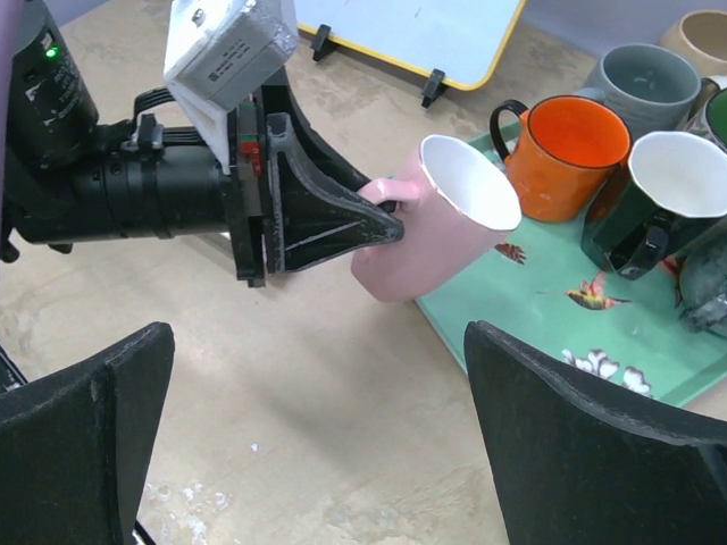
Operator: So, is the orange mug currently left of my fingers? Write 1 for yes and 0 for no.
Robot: 0
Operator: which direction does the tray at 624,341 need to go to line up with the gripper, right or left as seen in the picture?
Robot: left
